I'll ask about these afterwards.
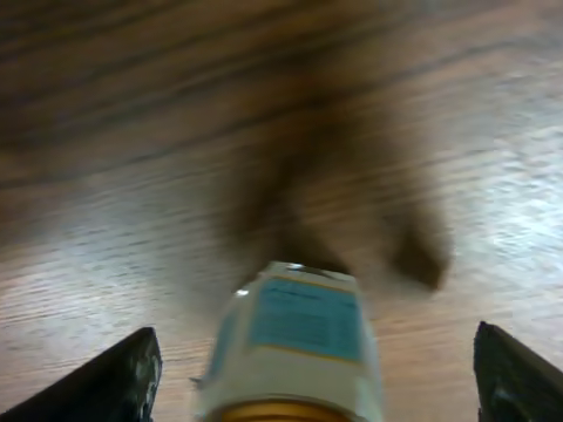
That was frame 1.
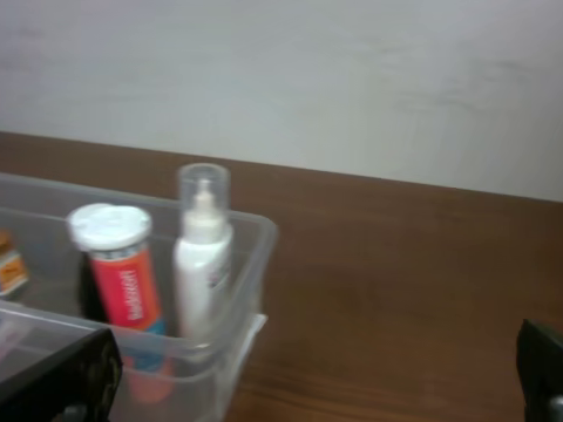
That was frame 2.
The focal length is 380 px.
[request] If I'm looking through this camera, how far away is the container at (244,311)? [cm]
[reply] 23.1
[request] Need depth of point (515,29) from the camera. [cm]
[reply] 46.7
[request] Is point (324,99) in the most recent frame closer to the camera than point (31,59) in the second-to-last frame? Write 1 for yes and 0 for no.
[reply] 0
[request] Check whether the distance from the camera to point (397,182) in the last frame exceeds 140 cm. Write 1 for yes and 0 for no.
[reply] 0
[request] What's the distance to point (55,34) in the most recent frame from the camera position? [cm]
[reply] 59.5
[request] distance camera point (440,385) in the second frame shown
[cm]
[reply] 28.2
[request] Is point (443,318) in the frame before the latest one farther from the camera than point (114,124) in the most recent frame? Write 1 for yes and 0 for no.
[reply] 0
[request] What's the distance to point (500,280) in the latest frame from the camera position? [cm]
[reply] 39.5
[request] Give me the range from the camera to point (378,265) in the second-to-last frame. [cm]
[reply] 10.3
